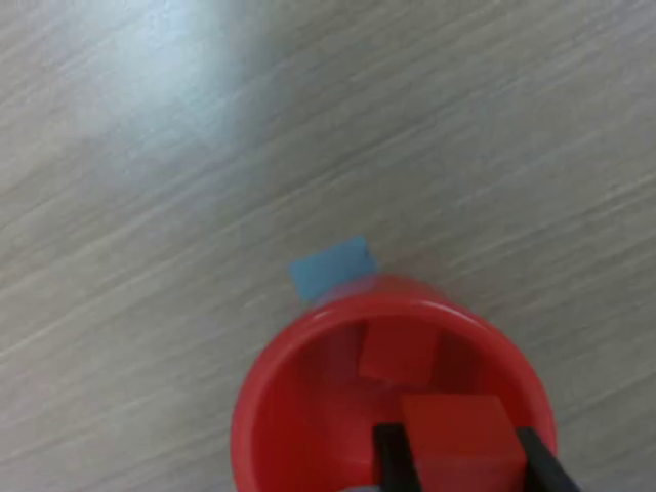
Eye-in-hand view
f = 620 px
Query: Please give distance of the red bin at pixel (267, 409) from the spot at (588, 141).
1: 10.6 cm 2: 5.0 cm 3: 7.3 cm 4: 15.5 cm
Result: 4
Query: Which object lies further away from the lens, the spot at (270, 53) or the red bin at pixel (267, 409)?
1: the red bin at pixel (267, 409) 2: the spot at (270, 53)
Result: 2
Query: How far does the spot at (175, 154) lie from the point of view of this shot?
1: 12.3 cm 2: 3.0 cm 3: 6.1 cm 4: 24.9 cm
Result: 4
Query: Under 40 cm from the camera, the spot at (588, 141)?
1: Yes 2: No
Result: 1
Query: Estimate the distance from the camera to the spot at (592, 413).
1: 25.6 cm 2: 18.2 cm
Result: 1
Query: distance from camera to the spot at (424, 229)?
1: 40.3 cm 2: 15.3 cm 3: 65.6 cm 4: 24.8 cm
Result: 4
